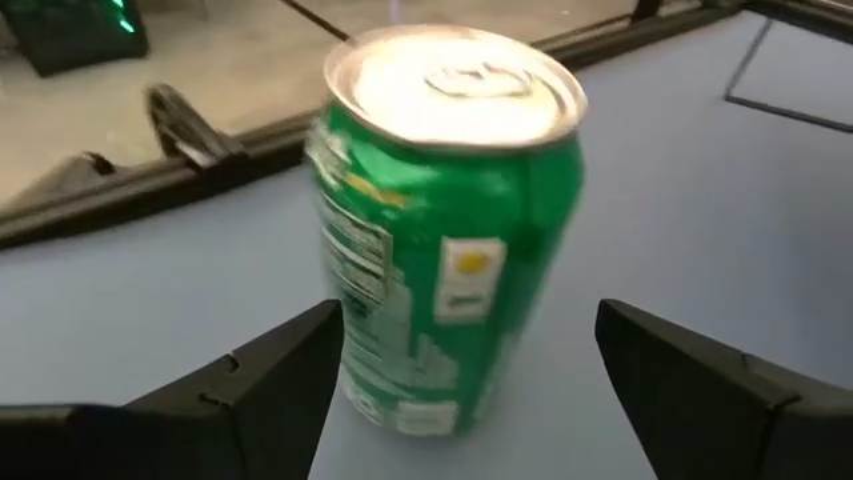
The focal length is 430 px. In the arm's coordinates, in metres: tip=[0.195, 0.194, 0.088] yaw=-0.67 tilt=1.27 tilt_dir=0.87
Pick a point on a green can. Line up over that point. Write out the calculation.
Green can: at (443, 148)
Spot straight below the gripper: (471, 320)
Gap right in the image ≈ -0.011 m
Gap up in the image ≈ 0.003 m
Image right, in the arm's axes = (cos(yaw), sin(yaw)) = (cos(-0.67), sin(-0.67)) = (0.784, -0.621)
Image up, in the arm's axes = (-sin(yaw), cos(yaw)) = (0.621, 0.784)
Move = gap right · image right + gap up · image up = -0.011 · (0.784, -0.621) + 0.003 · (0.621, 0.784) = (-0.007, 0.009) m
Target = tip + move = (0.195, 0.194) + (-0.007, 0.009) = (0.188, 0.203) m
Length of the move = √((-0.007)² + 0.009²) = 0.011 m
Lined up already (within 0.02 m)? 0.011 < 0.02, so yes
